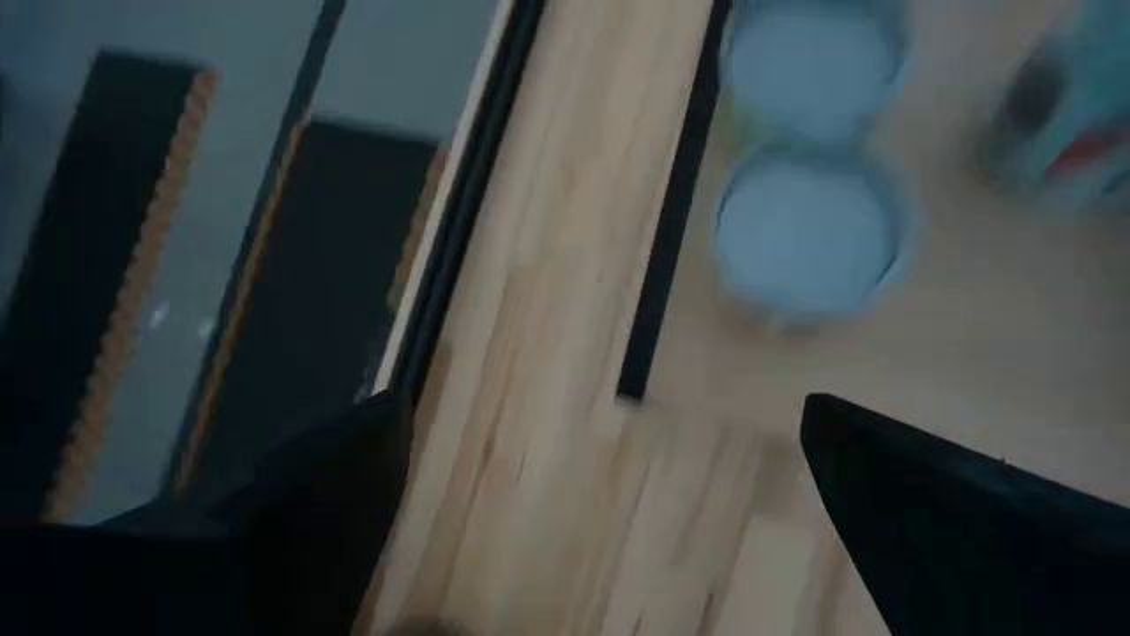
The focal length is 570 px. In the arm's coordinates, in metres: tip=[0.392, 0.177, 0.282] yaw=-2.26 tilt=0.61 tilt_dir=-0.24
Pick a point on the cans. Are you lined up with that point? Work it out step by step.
Cans: pixel (807, 230)
Spot straight below the gripper: (713, 429)
Offset right in the image ≈ 0.047 m
Offset up in the image ≈ 0.066 m
Image right, in the arm's axes = (cos(yaw), sin(yaw)) = (cos(-2.26), sin(-2.26)) = (-0.636, -0.772)
Image up, in the arm's axes = (-sin(yaw), cos(yaw)) = (0.772, -0.636)
Move = offset right × image right + offset up × image up = 0.047 × (-0.636, -0.772) + 0.066 × (0.772, -0.636) = (0.021, -0.078) m
Goal = tip + move = (0.392, 0.177) + (0.021, -0.078) = (0.413, 0.099) m
Length of the move = √(0.021² + (-0.078)²) = 0.081 m
Lined up (within 0.02 m)? 0.081 ≥ 0.02, so no
